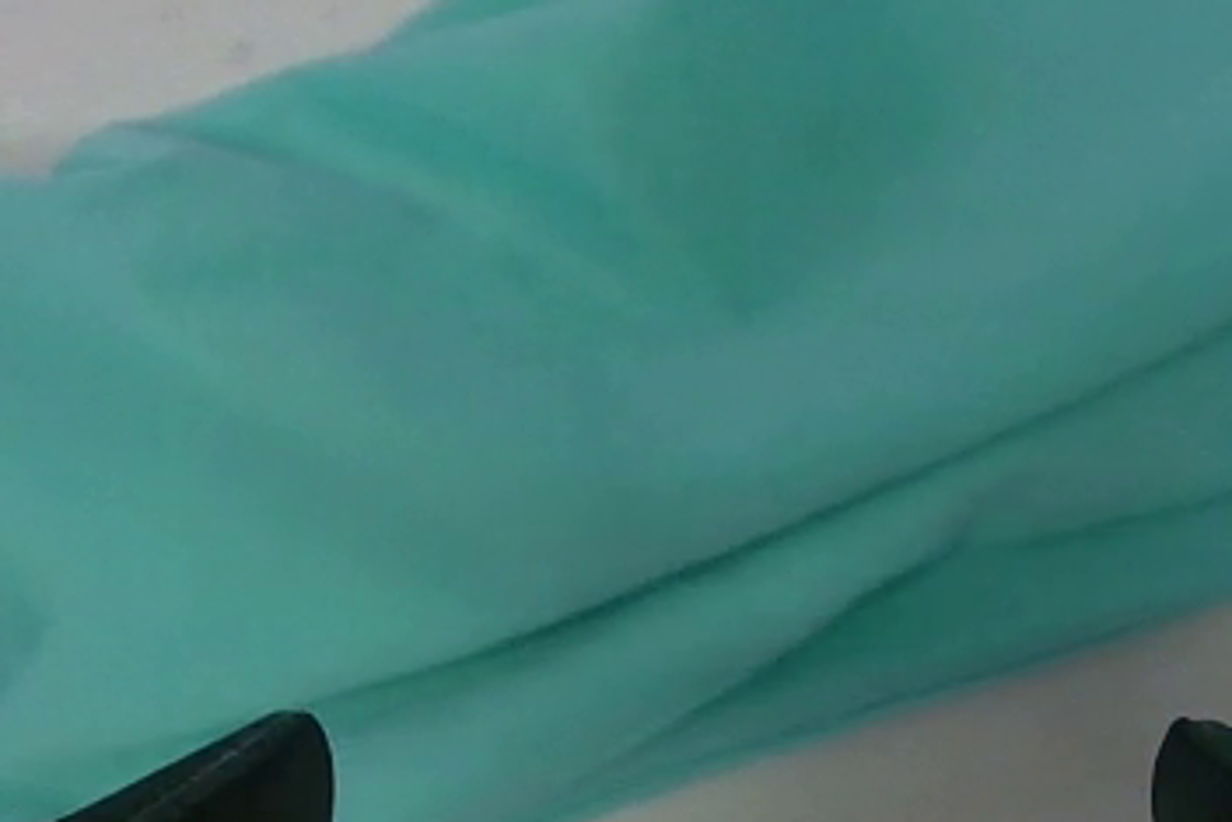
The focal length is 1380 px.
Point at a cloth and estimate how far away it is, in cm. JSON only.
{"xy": [862, 281], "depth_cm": 23.4}
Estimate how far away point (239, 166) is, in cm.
22.0
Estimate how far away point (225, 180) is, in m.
0.22
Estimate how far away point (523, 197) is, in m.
0.23
